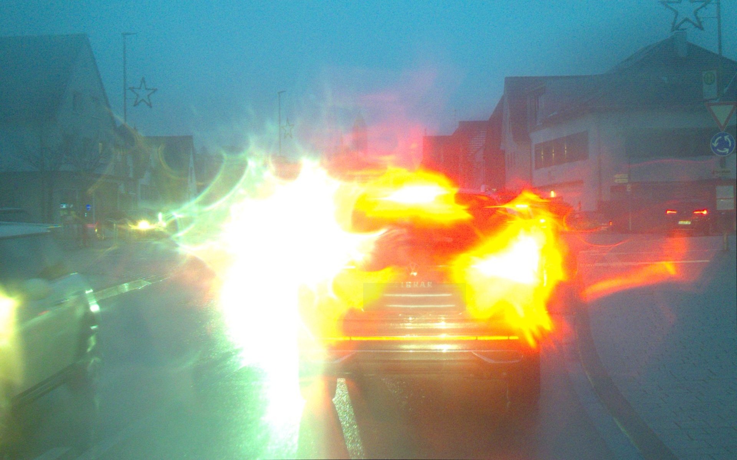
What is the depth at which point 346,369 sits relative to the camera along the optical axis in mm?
9029

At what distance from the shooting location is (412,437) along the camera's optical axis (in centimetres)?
873

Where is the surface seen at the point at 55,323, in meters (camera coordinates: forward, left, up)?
(9.26, 2.19, -0.69)

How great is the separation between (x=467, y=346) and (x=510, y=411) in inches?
27.0

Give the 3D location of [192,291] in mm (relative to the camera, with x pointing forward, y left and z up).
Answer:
(22238, 2935, -1115)

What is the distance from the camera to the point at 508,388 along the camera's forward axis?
8.99 meters

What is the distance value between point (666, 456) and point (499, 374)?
1409mm

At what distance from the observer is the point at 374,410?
9.03 metres

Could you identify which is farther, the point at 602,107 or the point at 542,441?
the point at 602,107

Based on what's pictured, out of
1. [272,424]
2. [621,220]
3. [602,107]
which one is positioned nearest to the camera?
[272,424]

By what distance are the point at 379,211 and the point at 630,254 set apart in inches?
990

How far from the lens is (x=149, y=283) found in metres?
23.6

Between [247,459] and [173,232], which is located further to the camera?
[173,232]

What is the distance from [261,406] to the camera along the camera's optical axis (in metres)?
9.89

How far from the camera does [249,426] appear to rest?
29.7ft

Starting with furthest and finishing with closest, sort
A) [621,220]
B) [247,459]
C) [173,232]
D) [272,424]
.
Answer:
[621,220] → [173,232] → [272,424] → [247,459]

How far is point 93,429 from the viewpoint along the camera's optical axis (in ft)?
30.1

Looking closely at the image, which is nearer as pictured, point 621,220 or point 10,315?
point 10,315

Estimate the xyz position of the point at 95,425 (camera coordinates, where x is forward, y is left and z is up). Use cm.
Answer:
(934, 193, -141)

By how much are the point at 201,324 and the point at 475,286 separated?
8.46 meters

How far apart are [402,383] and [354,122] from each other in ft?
5.98

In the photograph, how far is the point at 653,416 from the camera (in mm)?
9291

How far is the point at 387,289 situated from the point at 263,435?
4.28 feet
